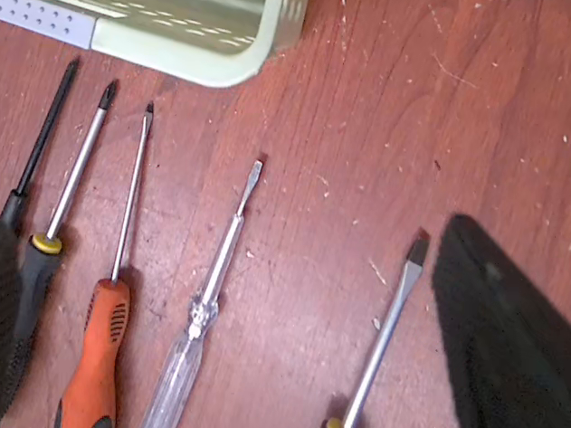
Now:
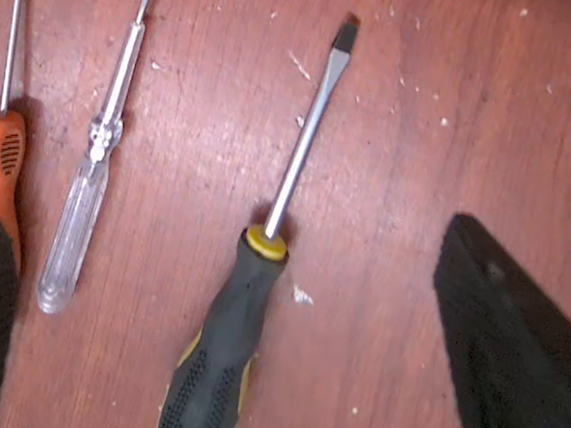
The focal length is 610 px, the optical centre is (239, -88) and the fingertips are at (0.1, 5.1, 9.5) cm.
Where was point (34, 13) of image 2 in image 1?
[146, 193]
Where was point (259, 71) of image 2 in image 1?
[341, 272]
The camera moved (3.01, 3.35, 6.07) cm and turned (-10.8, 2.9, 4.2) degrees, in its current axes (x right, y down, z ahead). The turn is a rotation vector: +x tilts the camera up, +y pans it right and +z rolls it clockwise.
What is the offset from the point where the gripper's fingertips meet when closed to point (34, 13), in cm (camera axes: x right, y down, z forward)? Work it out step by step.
Same point in image 1: (146, 193)
Lens distortion: small
Without the rotation = (146, 193) rotated by (10.8, -2.9, -4.2) degrees = (137, 72)
Parallax in x = 137 - 34 = 103 px
Pixels from centre = 137 - 239 = -102 px
Depth = (focal length · move right - pixels from centre · move ahead) / parallax = (610 · 3.01 - (-102) · 6.07) / 103 = (1836.1 - (-619.14)) / 103 = 2455.24 / 103 = 23.8 cm
Right of the camera ≈ -8.0 cm
Down from the camera ≈ 3.7 cm
Offset = (right, down, depth) - fingertips = (-8.0, 3.7, 23.8) - (0.1, 5.1, 9.5) = (-8.1, -1.4, 14.3) cm
If I closed now, would that point be between the fingertips? no
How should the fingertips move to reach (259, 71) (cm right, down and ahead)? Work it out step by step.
Same point in image 1: (341, 272)
Lens distortion: small
Without the rotation = (341, 272) rotated by (10.8, -2.9, -4.2) degrees = (322, 123)
Parallax in x = 322 - 259 = 63 px
Pixels from centre = 322 - 239 = 83 px
Depth = (focal length · move right - pixels from centre · move ahead) / parallax = (610 · 3.01 - 83 · 6.07) / 63 = (1836.1 - 503.81) / 63 = 1332.29 / 63 = 21.1 cm
Right of the camera ≈ 0.7 cm
Down from the camera ≈ 5.2 cm
Offset = (right, down, depth) - fingertips = (0.7, 5.2, 21.1) - (0.1, 5.1, 9.5) = (0.6, 0.1, 11.6) cm
If I closed now, would that point be between the fingertips? no
